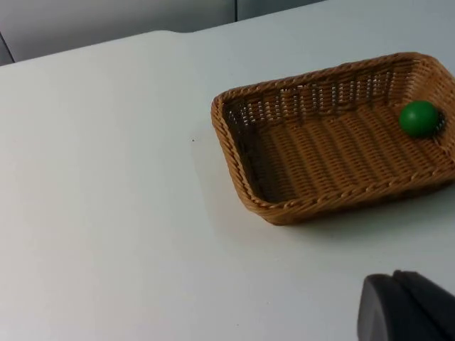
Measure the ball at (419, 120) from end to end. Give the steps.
Real size ≈ 4.4 cm
Edges: (419, 101), (419, 137)
Size in pixels = 137 - 101 = 36 px
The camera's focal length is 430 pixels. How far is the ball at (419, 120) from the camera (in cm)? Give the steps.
Depth = focal length × real size / size in pixels = 430 × 4.4 / 36 = 52.6 cm
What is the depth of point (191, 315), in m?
0.42
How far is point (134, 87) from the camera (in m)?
0.65
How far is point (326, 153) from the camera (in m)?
0.54
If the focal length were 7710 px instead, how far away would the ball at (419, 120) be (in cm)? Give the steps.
Depth = focal length × real size / size in pixels = 7710 × 4.4 / 36 = 942.3 cm
